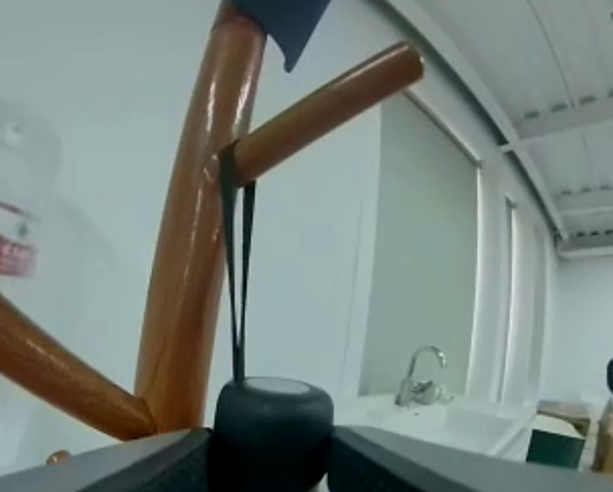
The z-distance from the camera to the black folded umbrella located at (270,426) is 0.09 m.
The estimated depth of pixel (547,367) from the camera is 3.29 m.
The range from the camera to the coat stand located at (189,233) is 0.12 m.
The camera is separated from pixel (201,444) by 0.09 m.
